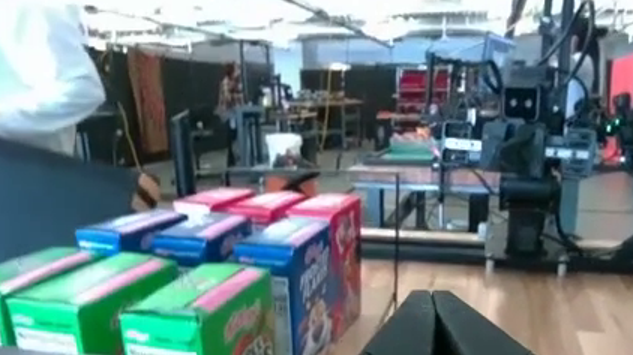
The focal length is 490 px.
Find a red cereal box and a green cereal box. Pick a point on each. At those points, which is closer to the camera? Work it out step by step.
Red cereal box: at (336, 208), depth ≈ 41.0 cm
Green cereal box: at (200, 328), depth ≈ 20.7 cm
Depths: 20.7 < 41.0
Closer to the camera: green cereal box
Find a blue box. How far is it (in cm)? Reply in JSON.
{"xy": [290, 249], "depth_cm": 30.9}
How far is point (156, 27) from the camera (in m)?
4.421
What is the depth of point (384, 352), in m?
0.073
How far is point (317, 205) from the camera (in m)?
0.426
